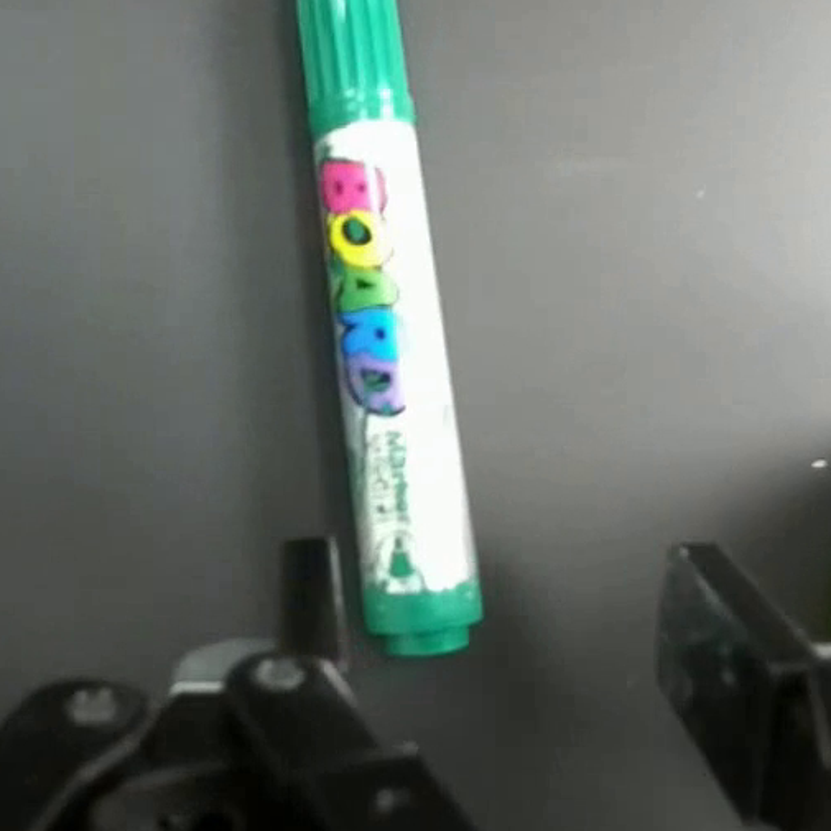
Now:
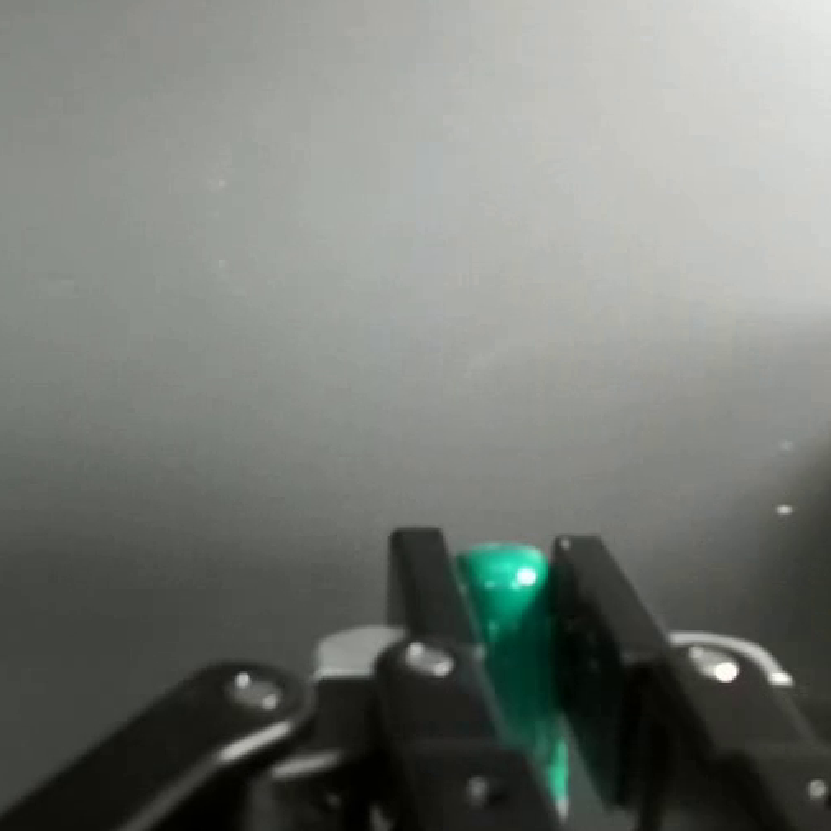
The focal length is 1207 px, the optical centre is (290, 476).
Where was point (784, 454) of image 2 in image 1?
[743, 450]
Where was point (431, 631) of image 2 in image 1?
on the gripper
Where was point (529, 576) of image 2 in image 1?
moved
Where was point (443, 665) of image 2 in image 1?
on the gripper
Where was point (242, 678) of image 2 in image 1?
on the gripper
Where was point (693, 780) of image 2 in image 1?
on the gripper
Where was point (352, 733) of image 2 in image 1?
on the gripper
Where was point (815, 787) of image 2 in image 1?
on the gripper
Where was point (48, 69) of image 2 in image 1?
out of view
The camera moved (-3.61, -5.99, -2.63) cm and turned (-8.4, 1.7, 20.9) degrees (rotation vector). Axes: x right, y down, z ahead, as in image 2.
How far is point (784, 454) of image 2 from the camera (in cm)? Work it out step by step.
Match in image 1: (743, 450)
Lens distortion: small
With the camera's turn undone = (743, 450) rotated by (8.4, -1.7, -20.9) degrees = (642, 119)
Shift in y = 119 − 454 = -335 px
Pixels from centre = 119 − 476 = -357 px
Depth = (focal length × move down − pixels from centre × move ahead) ÷ shift = (1207 × (-5.99) − (-357) × (-2.63)) ÷ (-335) = (-7229.93 − 938.91) ÷ (-335) = -8168.84 ÷ (-335) = 24.4 cm
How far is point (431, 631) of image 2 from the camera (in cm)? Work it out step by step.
Match in image 1: it moves with the camera, so can't triangulate
Estimated depth ≈ 13.9 cm
